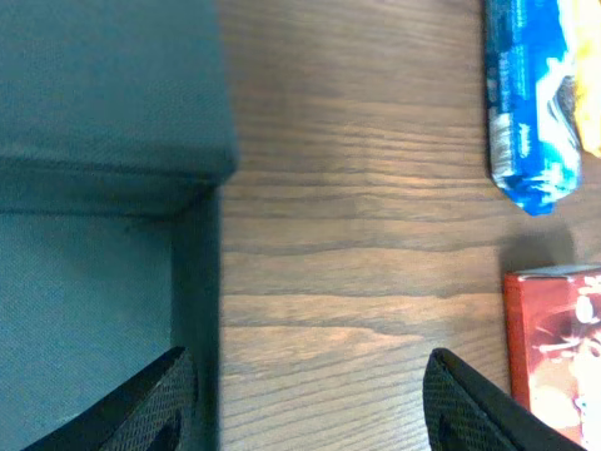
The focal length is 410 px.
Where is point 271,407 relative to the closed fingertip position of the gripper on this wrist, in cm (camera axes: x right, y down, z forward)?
(-1.4, 4.8, 8.6)

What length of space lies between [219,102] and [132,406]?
0.461 ft

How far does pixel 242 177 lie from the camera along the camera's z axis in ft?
0.597

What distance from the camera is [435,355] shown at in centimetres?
8.9

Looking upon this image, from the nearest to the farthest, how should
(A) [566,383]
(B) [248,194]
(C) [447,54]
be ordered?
1. (B) [248,194]
2. (A) [566,383]
3. (C) [447,54]

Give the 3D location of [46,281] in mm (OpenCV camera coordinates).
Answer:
(-91, 20, 147)

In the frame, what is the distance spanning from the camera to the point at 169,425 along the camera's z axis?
3.25 inches

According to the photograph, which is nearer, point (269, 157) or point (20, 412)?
point (20, 412)

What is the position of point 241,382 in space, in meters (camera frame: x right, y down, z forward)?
(-0.026, 0.068, 0.176)

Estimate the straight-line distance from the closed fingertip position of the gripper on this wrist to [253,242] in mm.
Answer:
94

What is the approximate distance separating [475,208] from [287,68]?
13.8 cm

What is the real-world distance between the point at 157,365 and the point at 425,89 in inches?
8.24

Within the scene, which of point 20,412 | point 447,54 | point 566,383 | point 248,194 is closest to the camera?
point 20,412

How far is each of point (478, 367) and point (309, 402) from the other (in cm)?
11.1

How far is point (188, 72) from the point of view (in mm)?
173

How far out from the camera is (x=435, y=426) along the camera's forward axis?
0.286 ft

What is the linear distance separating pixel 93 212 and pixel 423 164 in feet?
0.550

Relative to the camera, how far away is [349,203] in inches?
8.08

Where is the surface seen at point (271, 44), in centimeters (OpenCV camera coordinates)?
(-1.4, -8.6, 19.2)

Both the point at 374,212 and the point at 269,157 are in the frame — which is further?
the point at 374,212

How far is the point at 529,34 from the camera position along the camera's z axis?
0.715 ft

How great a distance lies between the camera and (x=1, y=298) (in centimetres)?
14.1

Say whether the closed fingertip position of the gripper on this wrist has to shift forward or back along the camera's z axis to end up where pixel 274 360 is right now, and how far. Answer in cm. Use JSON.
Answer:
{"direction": "forward", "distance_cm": 8.8}

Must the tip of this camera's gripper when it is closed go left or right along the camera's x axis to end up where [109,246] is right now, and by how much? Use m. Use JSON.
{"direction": "left", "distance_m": 0.074}

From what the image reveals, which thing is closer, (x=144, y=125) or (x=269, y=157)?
(x=144, y=125)

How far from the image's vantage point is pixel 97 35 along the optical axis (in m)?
0.159

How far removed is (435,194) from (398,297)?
0.063 m
